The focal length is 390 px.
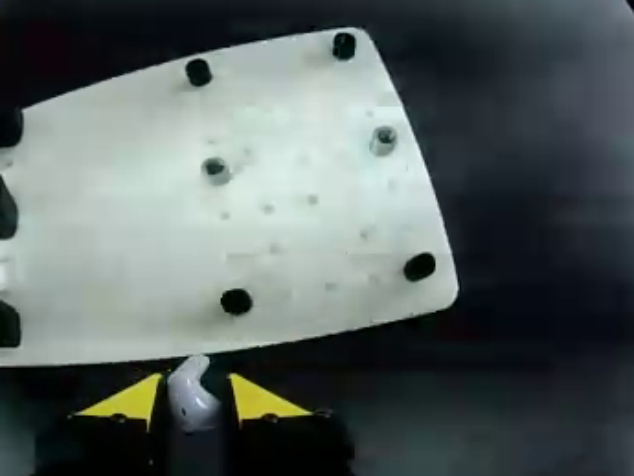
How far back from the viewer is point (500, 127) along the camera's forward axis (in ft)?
0.67

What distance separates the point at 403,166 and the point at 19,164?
0.686ft

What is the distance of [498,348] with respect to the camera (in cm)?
17.3

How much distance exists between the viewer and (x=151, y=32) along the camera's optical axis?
20.6 cm

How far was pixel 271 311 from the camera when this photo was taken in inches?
6.43

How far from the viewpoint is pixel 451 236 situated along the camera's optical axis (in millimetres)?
184

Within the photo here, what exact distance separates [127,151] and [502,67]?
233 mm

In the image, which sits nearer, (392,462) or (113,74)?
(392,462)

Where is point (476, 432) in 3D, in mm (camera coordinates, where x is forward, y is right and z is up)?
(162, 84, -91)

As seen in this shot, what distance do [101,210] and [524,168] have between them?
228 millimetres

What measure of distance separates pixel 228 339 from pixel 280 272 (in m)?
0.04

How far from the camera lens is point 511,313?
17.7 cm

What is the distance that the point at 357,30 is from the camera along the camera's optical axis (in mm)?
205

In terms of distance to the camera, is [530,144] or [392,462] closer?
[392,462]

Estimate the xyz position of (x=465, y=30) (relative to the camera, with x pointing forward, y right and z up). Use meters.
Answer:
(0.222, 0.109, 0.134)

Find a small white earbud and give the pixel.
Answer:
(195, 396)

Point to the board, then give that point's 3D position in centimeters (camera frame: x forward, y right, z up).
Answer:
[195, 210], at (17.1, -5.5, 1.3)

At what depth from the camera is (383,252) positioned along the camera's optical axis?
173 mm
